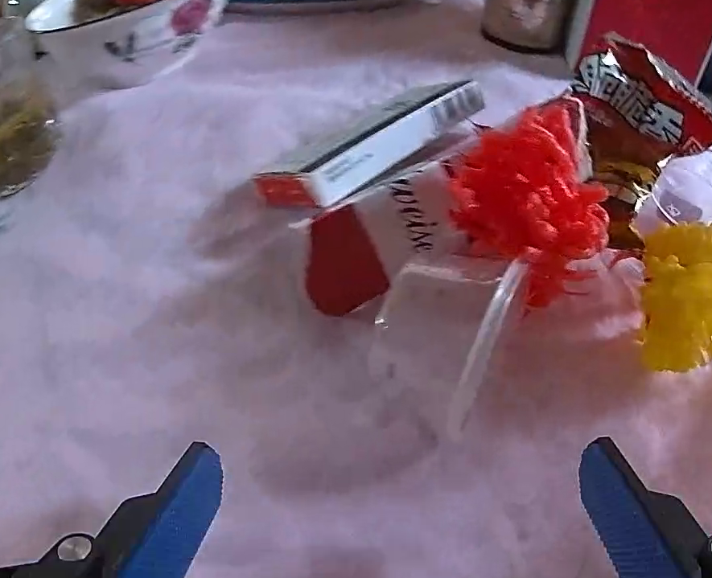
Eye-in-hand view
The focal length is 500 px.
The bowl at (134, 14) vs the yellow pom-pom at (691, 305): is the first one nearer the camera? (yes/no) No.
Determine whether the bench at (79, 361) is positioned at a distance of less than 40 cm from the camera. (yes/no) Yes.
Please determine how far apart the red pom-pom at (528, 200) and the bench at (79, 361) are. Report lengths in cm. About 16.4 cm.
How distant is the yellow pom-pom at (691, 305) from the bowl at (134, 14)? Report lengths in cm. About 29.6 cm.
